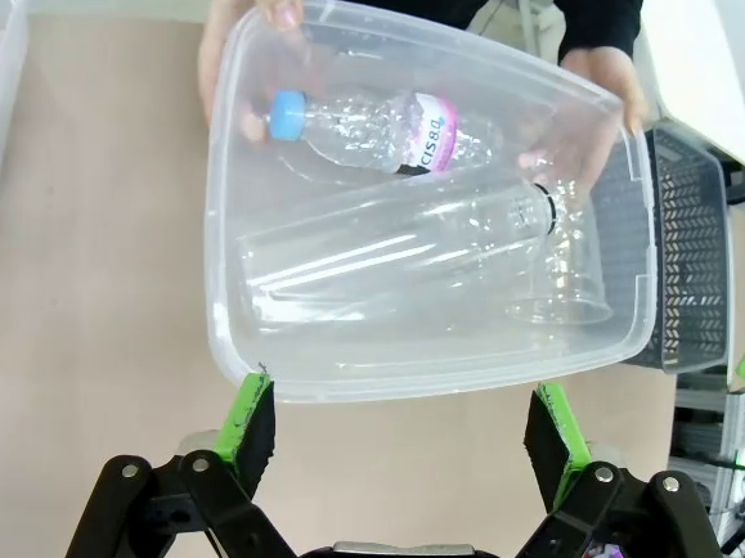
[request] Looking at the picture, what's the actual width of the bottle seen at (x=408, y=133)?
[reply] 5.1 cm
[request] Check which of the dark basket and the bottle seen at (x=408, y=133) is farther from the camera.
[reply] the dark basket
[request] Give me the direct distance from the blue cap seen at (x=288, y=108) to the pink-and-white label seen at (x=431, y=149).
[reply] 9.8 cm
